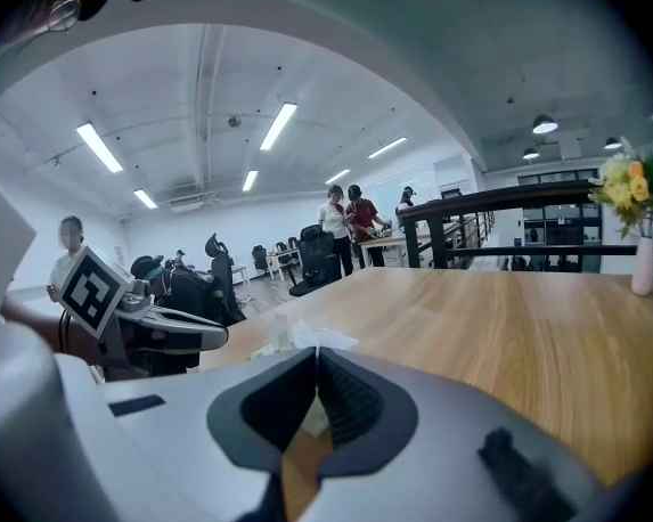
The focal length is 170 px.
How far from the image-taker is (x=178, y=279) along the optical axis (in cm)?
84.2

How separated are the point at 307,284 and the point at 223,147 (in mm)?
4033

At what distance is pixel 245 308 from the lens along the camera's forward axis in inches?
124.06

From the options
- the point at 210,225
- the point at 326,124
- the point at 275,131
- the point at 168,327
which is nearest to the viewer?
the point at 168,327

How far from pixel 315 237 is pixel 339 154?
4.84 meters

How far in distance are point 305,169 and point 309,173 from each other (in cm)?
69.1

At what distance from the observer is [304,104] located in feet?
9.33

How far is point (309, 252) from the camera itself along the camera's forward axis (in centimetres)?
218.3

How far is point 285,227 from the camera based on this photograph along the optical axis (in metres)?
5.91

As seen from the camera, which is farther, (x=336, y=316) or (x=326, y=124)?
(x=326, y=124)

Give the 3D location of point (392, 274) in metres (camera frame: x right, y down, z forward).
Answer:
(0.273, 0.053, 0.688)

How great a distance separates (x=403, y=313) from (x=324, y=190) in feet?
21.84

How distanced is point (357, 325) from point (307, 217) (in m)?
6.17

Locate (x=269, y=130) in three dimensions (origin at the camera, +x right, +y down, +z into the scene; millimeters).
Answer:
(-905, -2142, 2338)

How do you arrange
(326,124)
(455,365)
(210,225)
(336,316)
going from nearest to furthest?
1. (455,365)
2. (336,316)
3. (326,124)
4. (210,225)

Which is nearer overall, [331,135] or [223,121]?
[223,121]

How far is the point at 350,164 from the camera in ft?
19.36

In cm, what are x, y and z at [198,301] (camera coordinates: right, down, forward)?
(-79.2, 25.1, 89.8)

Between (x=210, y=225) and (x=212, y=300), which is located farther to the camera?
(x=210, y=225)

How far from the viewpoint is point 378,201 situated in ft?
19.15

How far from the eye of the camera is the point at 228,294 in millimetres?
1174

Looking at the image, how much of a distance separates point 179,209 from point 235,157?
231.5 cm

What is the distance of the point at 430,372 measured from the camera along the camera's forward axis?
20.6cm
